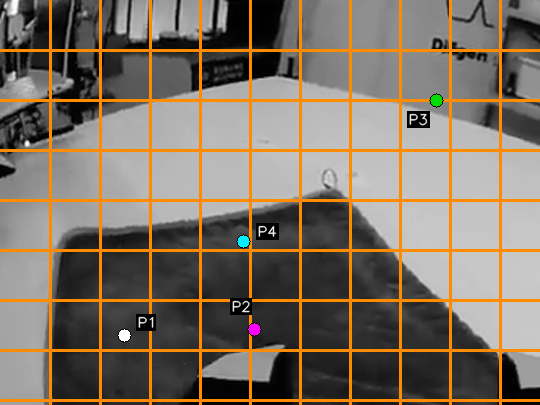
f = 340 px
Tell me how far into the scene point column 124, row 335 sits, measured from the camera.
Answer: Its depth is about 26.6 cm.
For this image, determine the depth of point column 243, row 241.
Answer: It's 37.5 cm away.
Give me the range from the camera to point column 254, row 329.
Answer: The depth is 27.8 cm.
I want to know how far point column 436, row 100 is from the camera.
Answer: I'd say 237.9 cm.
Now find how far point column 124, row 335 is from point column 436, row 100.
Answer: I'd say 269.8 cm.
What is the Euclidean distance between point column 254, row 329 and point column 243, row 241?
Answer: Straight line: 11.6 cm.
